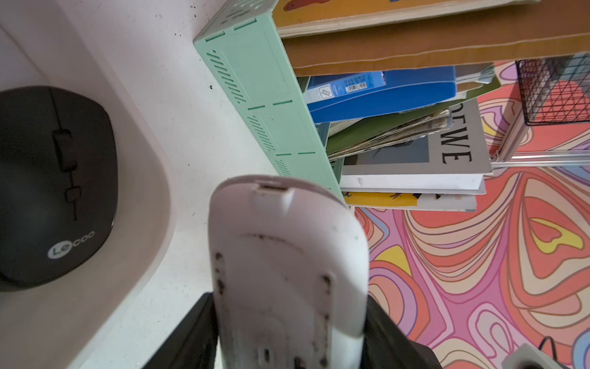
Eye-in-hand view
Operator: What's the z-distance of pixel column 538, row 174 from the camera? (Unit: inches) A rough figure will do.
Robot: about 29 in
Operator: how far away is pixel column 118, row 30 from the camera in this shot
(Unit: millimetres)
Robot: about 166 mm
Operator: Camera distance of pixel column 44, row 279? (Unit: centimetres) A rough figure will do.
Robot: about 11 cm
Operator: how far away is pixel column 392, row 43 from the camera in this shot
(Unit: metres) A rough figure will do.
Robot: about 0.22 m
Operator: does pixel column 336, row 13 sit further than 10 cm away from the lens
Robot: yes
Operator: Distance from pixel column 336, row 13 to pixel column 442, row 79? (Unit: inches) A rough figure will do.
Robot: about 5 in
